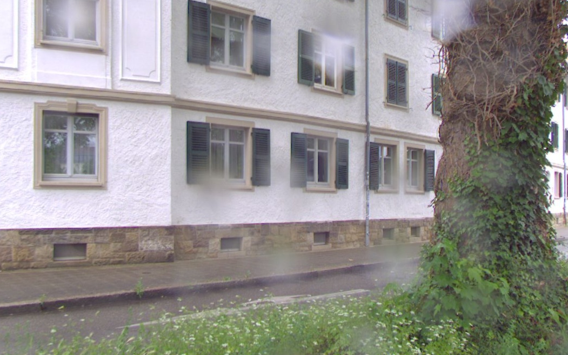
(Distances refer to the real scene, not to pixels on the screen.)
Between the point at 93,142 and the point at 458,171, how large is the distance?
9.74 m

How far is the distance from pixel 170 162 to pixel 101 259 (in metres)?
2.66

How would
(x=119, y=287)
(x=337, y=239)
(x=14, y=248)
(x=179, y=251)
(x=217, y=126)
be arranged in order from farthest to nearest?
(x=337, y=239) → (x=217, y=126) → (x=179, y=251) → (x=14, y=248) → (x=119, y=287)

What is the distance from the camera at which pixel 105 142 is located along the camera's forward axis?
39.8 ft

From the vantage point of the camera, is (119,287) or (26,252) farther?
(26,252)

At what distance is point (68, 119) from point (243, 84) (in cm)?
464

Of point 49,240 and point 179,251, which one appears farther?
point 179,251

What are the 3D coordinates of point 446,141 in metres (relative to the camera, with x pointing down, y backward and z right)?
(-0.33, -5.20, 1.56)

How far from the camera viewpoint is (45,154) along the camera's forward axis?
39.1 feet

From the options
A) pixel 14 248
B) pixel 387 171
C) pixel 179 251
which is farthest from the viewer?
pixel 387 171

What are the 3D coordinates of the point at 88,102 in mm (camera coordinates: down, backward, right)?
(-1607, -11977, -4388)

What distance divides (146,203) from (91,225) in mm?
1344

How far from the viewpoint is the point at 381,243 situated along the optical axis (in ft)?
59.7

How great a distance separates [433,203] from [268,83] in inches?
408

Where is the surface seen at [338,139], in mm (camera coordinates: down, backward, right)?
(-1120, -16763, 1693)

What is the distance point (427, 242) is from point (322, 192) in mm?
11249

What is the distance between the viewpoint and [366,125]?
58.3 ft

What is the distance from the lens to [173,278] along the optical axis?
10.3 m

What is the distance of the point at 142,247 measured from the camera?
486 inches

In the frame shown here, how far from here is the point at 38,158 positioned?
37.8ft

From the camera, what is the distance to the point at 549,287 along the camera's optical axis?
308 inches

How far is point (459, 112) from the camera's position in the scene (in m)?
5.03

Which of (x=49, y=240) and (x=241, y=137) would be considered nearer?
(x=49, y=240)
